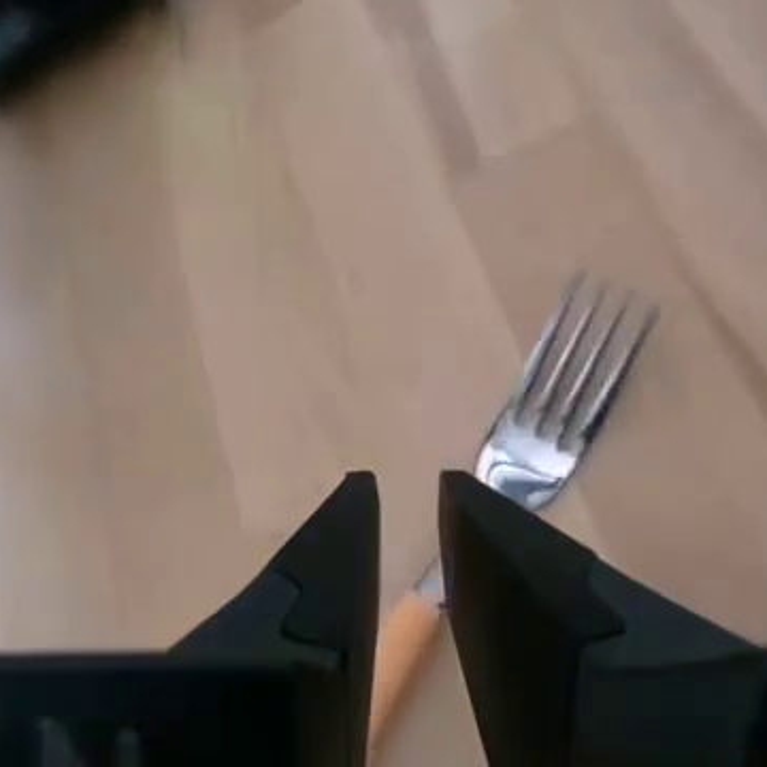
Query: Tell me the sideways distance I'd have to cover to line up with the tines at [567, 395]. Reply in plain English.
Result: That's 47 millimetres to the right.
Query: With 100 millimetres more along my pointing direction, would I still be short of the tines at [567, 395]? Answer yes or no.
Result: no
